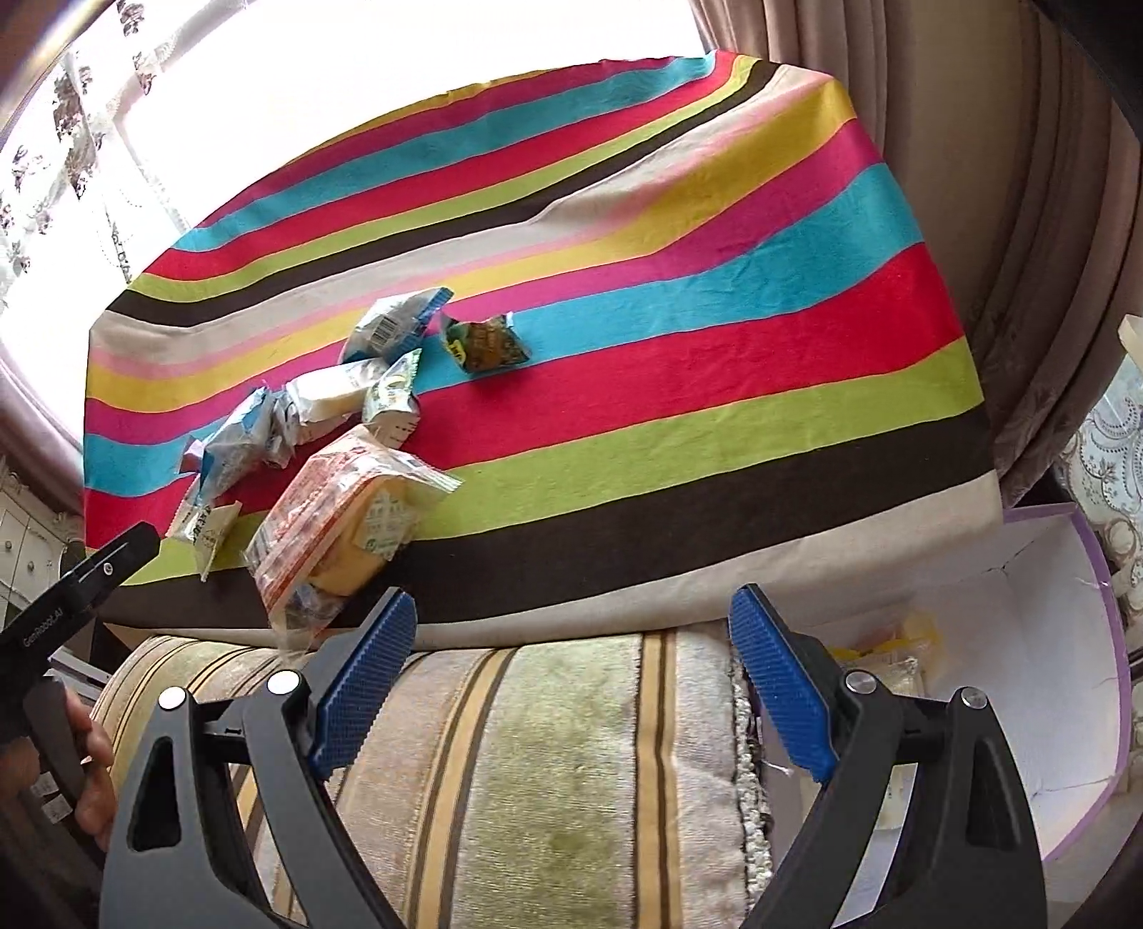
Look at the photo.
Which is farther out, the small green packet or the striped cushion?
The small green packet.

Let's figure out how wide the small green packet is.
1.8 in.

